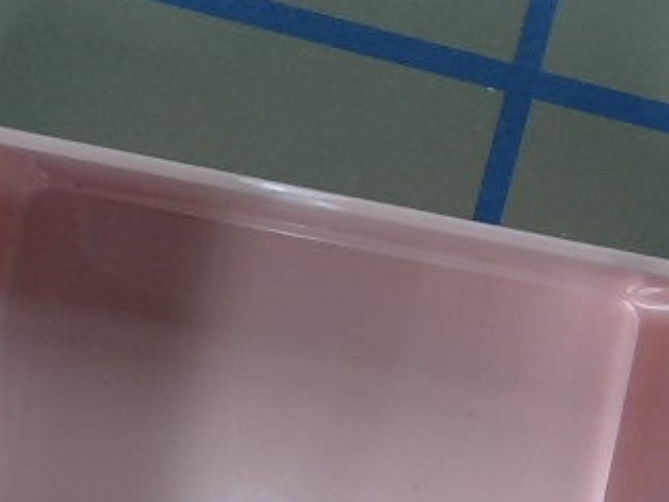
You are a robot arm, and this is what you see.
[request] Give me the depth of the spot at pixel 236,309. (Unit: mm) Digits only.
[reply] 334
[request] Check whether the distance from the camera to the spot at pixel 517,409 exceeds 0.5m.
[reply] no
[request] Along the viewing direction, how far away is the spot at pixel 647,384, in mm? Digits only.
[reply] 330
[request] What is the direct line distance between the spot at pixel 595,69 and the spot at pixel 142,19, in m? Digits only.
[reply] 0.159
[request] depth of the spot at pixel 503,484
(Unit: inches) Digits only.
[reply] 13.4
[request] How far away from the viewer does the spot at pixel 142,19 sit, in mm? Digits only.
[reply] 333
